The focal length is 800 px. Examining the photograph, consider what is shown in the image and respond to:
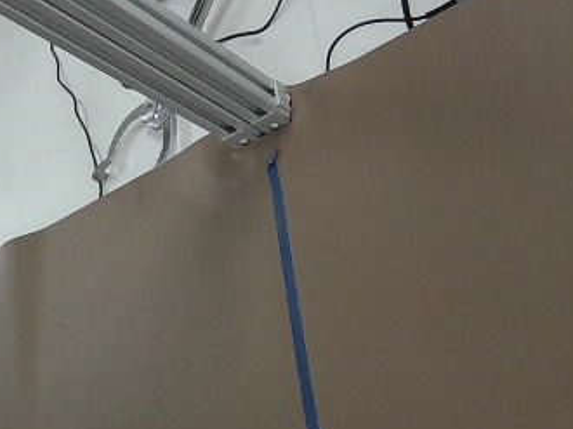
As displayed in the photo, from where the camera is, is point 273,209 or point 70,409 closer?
point 273,209

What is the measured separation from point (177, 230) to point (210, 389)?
0.495ft

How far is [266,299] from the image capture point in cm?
63.4

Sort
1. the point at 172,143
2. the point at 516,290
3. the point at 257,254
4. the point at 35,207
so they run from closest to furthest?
the point at 516,290 → the point at 257,254 → the point at 172,143 → the point at 35,207

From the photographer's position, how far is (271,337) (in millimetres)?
621

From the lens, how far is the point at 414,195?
0.584m

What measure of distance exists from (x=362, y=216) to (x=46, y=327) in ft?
1.203

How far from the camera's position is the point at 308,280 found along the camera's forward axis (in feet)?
2.022

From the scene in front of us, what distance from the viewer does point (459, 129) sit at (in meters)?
0.577

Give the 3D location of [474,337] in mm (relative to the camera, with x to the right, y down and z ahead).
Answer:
(118, 77, 528)

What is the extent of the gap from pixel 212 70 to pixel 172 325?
8.94 inches

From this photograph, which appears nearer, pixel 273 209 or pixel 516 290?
pixel 516 290

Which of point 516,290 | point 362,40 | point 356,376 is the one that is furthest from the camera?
point 362,40

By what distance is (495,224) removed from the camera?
0.541 metres

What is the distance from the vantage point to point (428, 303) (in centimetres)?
55.4

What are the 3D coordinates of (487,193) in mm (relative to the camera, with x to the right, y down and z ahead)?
(132, -14, 551)

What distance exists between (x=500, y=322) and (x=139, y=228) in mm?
357

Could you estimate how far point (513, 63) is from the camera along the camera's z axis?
0.567m

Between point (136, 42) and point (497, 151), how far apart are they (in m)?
0.258

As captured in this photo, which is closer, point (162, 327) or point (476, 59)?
point (476, 59)

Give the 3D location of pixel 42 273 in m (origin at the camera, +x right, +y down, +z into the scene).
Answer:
(-0.254, 0.062, 0.820)

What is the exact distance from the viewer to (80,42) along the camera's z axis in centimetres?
54.5

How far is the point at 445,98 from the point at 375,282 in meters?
0.142
